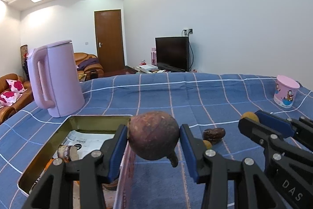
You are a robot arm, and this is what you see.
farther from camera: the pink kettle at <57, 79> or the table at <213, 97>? The table.
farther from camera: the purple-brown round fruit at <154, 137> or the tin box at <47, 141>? The tin box.
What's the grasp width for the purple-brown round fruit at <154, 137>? 4.3 cm.
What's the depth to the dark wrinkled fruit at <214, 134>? 21.3 cm.
